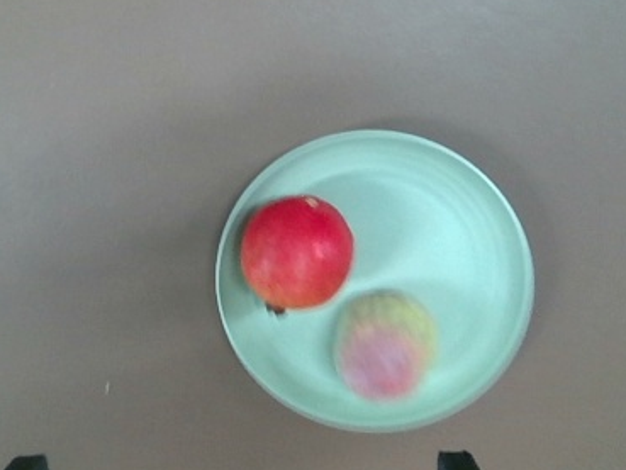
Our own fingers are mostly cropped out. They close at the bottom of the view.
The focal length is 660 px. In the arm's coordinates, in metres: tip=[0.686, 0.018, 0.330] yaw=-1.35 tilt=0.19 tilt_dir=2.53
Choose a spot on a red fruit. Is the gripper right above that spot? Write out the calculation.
Red fruit: pixel (296, 240)
Spot straight below the gripper: (325, 214)
Gap right in the image ≈ -0.018 m
Gap up in the image ≈ -0.014 m
Image right, in the arm's axes = (cos(yaw), sin(yaw)) = (cos(-1.35), sin(-1.35)) = (0.219, -0.976)
Image up, in the arm's axes = (-sin(yaw), cos(yaw)) = (0.976, 0.219)
Move = gap right × image right + gap up × image up = -0.018 × (0.219, -0.976) + (-0.014) × (0.976, 0.219) = (-0.018, 0.015) m
Goal = tip + move = (0.686, 0.018) + (-0.018, 0.015) = (0.668, 0.033) m
Length of the move = √((-0.018)² + 0.015²) = 0.023 m
Lined up (within 0.02 m)? 0.023 ≥ 0.02, so no
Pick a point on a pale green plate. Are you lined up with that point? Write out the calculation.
Pale green plate: pixel (440, 238)
Spot straight below the gripper: (325, 214)
Gap right in the image ≈ 0.081 m
Gap up in the image ≈ -0.028 m
Image right, in the arm's axes = (cos(yaw), sin(yaw)) = (cos(-1.35), sin(-1.35)) = (0.219, -0.976)
Image up, in the arm's axes = (-sin(yaw), cos(yaw)) = (0.976, 0.219)
Move = gap right × image right + gap up × image up = 0.081 × (0.219, -0.976) + (-0.028) × (0.976, 0.219) = (-0.010, -0.085) m
Goal = tip + move = (0.686, 0.018) + (-0.010, -0.085) = (0.676, -0.067) m
Length of the move = √((-0.010)² + (-0.085)²) = 0.086 m
Lined up (within 0.02 m)? 0.086 ≥ 0.02, so no
